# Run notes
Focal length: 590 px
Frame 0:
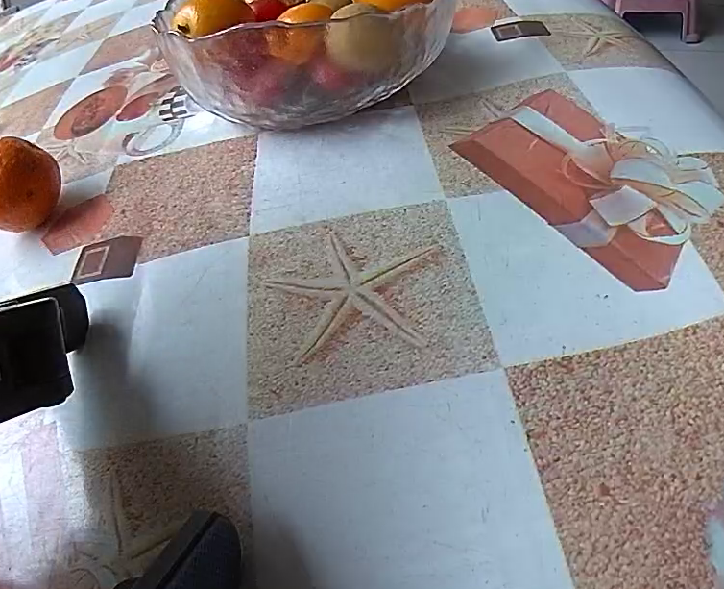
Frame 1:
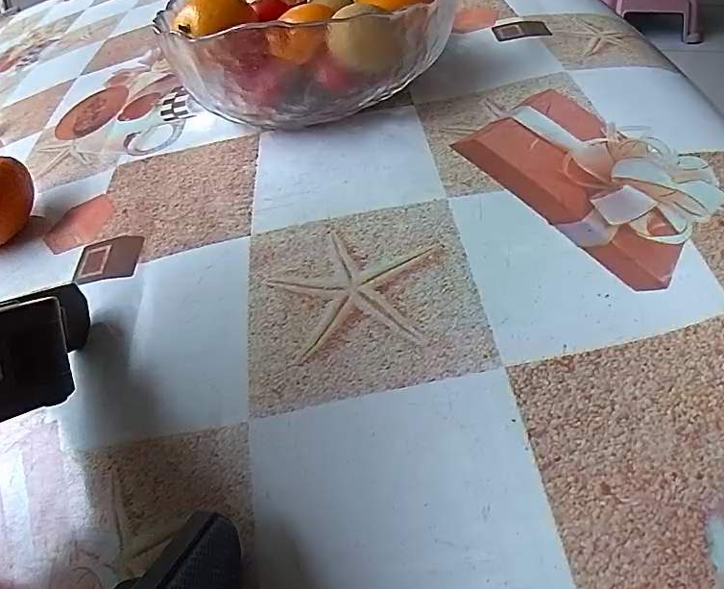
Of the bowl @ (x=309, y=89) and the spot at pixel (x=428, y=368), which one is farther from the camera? the bowl @ (x=309, y=89)
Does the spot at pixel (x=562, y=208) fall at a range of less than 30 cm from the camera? yes
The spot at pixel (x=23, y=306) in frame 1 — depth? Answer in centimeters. 10.2 cm
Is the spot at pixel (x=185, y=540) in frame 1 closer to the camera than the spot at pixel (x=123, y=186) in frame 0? yes
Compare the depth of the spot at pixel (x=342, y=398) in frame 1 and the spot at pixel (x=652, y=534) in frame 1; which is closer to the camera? the spot at pixel (x=652, y=534) in frame 1
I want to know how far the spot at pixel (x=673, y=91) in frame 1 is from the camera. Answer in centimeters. 20.5 cm
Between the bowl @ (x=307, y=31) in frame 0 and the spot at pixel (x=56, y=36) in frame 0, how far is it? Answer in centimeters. 35.9 cm
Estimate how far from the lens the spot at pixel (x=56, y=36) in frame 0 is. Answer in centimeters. 41.0 cm
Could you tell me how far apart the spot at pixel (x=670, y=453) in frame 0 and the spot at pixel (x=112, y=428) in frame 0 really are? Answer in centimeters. 13.5 cm
